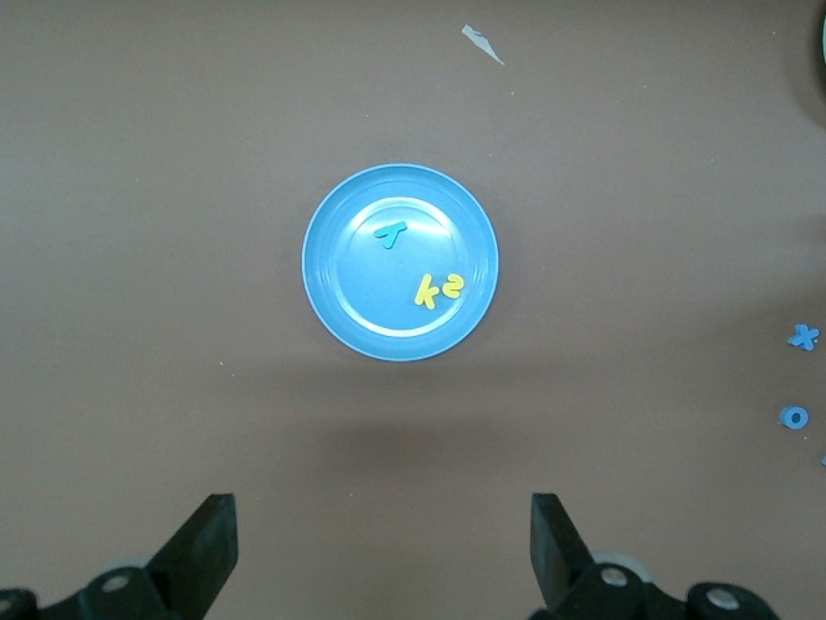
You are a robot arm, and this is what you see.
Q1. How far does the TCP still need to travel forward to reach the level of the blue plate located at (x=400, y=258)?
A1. approx. 36.6 cm

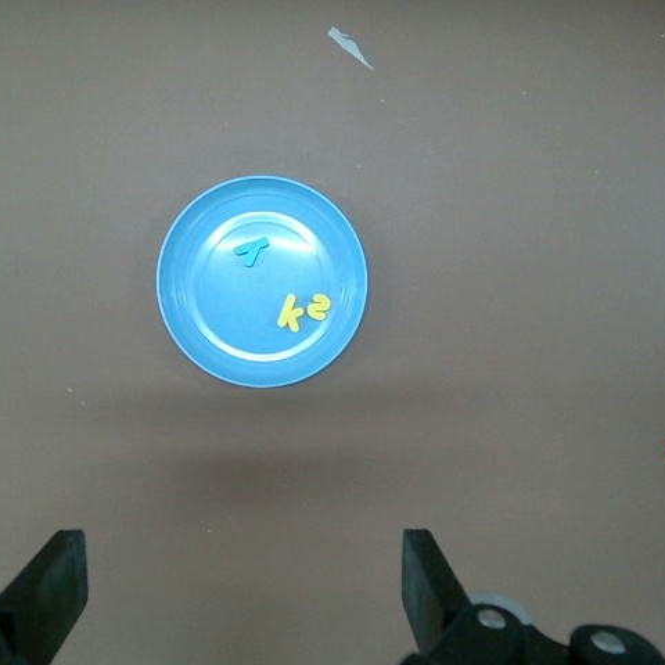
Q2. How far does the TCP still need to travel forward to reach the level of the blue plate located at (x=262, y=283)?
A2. approx. 36.6 cm

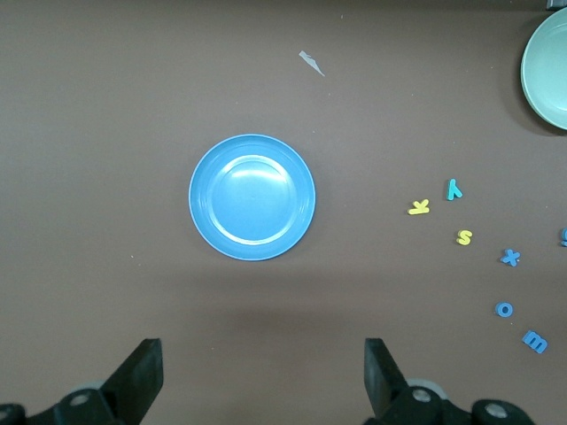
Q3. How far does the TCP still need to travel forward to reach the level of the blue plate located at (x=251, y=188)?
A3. approx. 39.8 cm

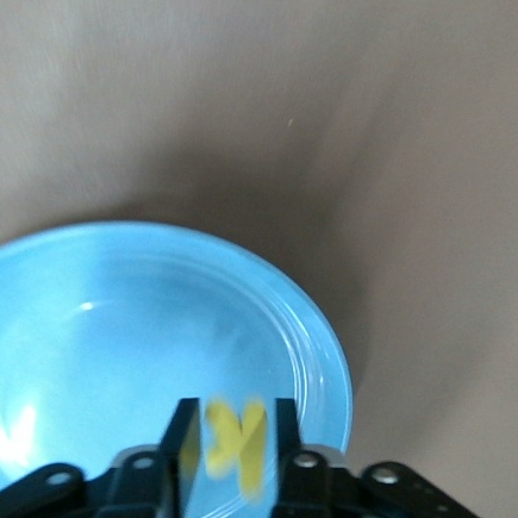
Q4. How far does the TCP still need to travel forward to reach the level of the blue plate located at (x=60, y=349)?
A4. approx. 3.5 cm

